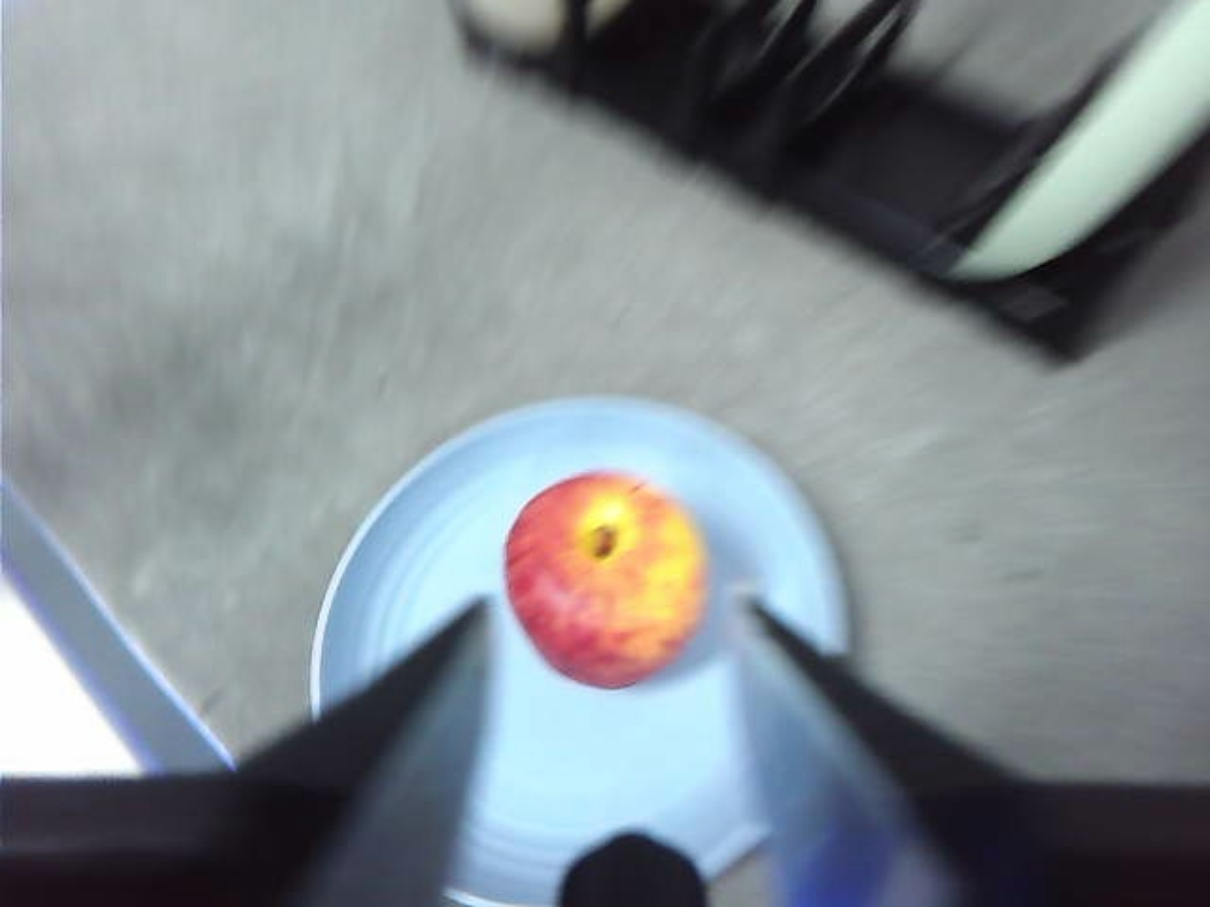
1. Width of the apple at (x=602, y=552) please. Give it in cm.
6.7 cm
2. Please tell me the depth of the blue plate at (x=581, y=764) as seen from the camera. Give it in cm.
32.3 cm
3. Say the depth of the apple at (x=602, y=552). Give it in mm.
288 mm
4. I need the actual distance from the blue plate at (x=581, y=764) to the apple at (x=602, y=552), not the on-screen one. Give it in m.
0.091 m
